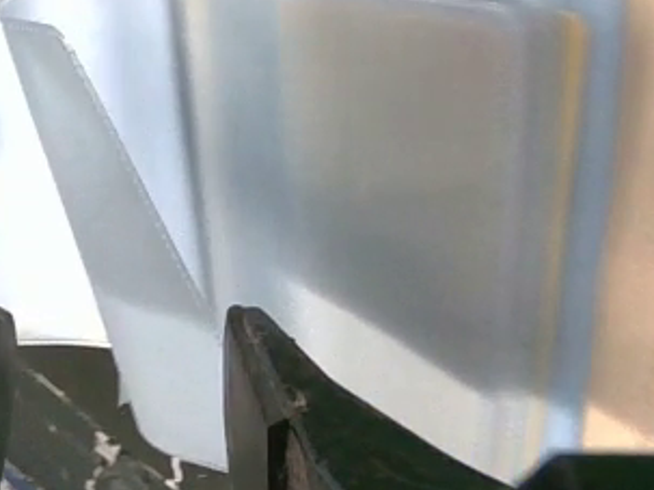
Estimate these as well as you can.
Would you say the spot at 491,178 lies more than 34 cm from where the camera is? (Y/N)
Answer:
N
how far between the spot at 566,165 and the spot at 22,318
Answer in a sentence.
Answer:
Measured point to point, the spot at 566,165 and the spot at 22,318 are 12 cm apart.
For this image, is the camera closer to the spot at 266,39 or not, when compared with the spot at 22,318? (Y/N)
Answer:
Y
